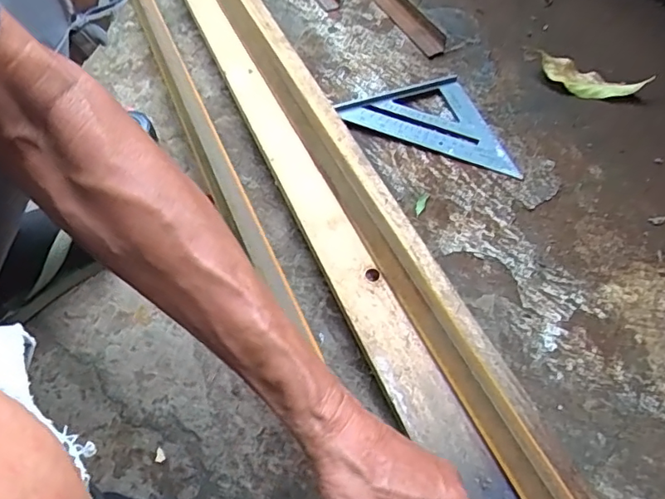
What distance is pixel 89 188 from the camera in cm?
28.0

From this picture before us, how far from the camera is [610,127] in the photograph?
0.653 meters

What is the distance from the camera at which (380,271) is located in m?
0.503

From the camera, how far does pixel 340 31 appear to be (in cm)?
79.0

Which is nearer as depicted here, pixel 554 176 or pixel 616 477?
pixel 616 477

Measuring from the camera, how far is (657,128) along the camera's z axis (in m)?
0.656

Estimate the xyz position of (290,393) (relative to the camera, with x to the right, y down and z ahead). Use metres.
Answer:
(-0.023, 0.079, 0.289)

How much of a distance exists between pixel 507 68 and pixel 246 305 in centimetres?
60.6

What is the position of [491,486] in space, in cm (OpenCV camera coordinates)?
(11.9, 17.8, 39.3)

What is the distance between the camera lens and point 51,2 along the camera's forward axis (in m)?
0.317

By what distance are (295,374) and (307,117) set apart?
0.406 meters

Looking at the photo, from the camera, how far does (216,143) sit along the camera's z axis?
0.573m

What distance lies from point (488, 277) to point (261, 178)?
0.286 metres

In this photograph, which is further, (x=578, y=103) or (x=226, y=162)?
(x=578, y=103)

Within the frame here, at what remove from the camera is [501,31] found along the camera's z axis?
88.8 cm

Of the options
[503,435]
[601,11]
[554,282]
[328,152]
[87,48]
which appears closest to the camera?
[87,48]

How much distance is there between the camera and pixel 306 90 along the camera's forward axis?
0.657m

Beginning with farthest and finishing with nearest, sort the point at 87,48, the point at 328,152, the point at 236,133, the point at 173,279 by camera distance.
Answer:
the point at 236,133
the point at 328,152
the point at 87,48
the point at 173,279

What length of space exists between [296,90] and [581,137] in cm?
35.4

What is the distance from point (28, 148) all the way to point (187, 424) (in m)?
0.288

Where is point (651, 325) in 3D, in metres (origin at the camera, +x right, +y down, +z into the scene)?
(0.305, 0.072, 0.503)

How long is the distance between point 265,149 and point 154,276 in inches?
13.81

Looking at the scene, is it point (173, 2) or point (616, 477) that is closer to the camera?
point (616, 477)
